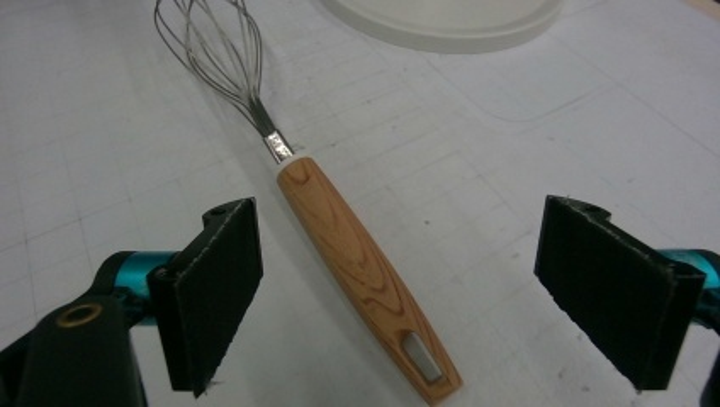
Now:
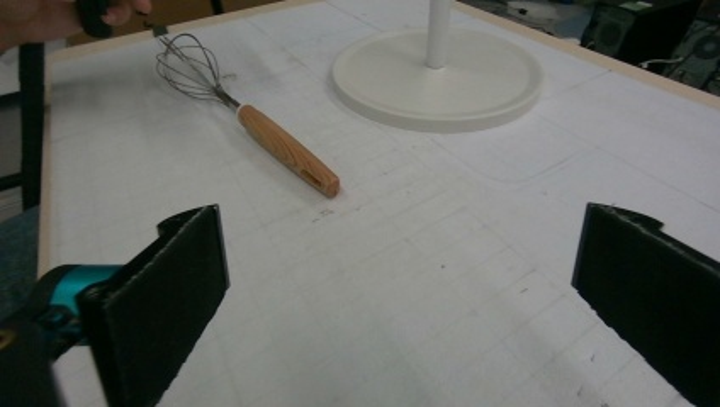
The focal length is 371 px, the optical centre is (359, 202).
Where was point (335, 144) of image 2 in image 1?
[311, 60]
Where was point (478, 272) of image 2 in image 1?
[466, 231]
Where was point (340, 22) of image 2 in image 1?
out of view
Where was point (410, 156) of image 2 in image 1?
[399, 81]
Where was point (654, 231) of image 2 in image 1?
on the gripper
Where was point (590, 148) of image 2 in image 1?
[609, 84]
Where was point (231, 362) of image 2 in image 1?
hidden
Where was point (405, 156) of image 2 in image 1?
[393, 81]
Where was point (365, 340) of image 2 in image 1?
[333, 306]
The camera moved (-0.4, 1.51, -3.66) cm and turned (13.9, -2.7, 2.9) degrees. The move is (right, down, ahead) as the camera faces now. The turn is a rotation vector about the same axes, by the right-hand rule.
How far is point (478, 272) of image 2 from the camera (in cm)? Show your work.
Match in image 1: (466, 231)
Lens distortion: small
With the camera's turn undone = (466, 231) rotated by (-13.9, 2.7, -2.9) degrees = (495, 320)
Parallax in y = 320 − 272 = 48 px
Pixels from centre = 320 − 202 = 118 px
Depth = (focal length × move down − pixels from centre × move ahead) ÷ parallax = (371 × 1.51 − 118 × (-3.66)) ÷ 48 = (560.21 − (-431.88)) ÷ 48 = 992.09 ÷ 48 = 20.7 cm
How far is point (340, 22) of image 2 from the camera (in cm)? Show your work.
Match in image 1: out of view, so can't triangulate
Estimated depth ≈ 50.3 cm
